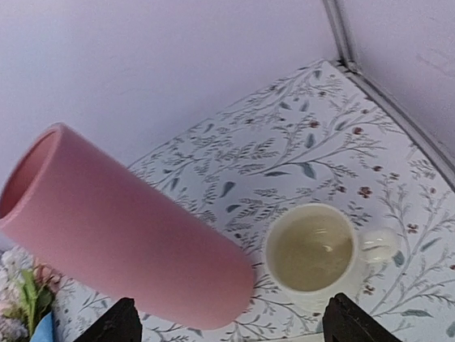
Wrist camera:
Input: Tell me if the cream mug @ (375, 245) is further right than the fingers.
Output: yep
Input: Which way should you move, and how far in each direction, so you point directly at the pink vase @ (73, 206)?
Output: 9.3 cm left and 0.6 cm up should do it.
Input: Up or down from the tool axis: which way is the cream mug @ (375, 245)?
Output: In the gripper's own frame, pointing straight at the cream mug @ (375, 245) requires the gripper to move down.
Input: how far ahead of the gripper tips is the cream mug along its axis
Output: Approximately 10.8 cm.
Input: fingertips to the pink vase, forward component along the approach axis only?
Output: About 6.0 cm, forward only.
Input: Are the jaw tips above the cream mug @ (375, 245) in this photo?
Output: Nope.
